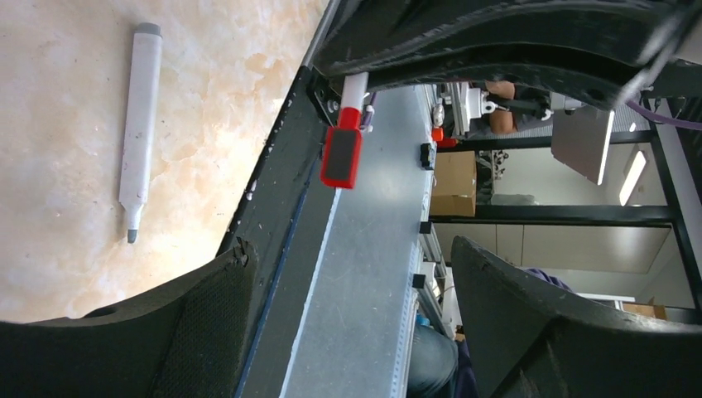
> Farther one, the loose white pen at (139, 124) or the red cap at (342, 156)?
The loose white pen.
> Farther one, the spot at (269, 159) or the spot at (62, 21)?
The spot at (269, 159).
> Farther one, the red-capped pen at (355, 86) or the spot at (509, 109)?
The spot at (509, 109).
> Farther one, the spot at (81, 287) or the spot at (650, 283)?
The spot at (650, 283).
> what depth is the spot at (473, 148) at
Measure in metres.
4.28 m.
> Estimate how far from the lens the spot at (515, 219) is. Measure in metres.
4.11 m.
